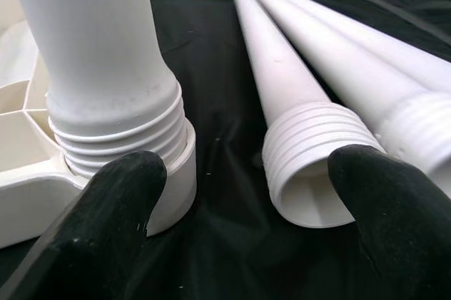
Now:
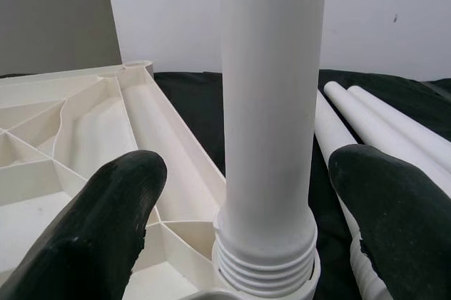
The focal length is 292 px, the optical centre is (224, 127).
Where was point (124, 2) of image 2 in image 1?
out of view
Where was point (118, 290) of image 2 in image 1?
on the gripper
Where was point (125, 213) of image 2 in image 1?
on the gripper
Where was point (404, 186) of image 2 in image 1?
on the gripper
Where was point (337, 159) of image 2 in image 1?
on the gripper
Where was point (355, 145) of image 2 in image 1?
on the gripper
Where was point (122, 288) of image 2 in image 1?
on the gripper
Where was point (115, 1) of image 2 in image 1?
out of view
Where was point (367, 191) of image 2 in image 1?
on the gripper
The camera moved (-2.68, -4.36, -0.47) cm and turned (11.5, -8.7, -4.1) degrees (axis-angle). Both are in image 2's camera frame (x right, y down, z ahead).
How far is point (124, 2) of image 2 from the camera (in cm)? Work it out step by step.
In image 1: out of view, so can't triangulate
Depth by eye ~ 54.3 cm
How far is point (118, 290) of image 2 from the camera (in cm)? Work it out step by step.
In image 1: it moves with the camera, so can't triangulate
Depth by eye ~ 6.8 cm
